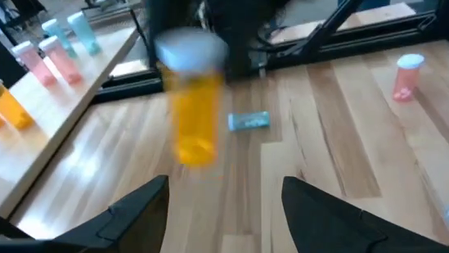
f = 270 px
1. Which side of the pink-red bottle at (24, 51) do I nudge, left or right, so it ends up farther from the middle of the image?
right
2. If a perception system reported the pink-red bottle at (24, 51)'s side relative to the gripper in the camera view with left and right swapped by a bug, which side would it report, right or left?
right
3. Were the photo reflected across its horizontal midline, where would the pink bottle at (50, 45) end up, right or left?
left
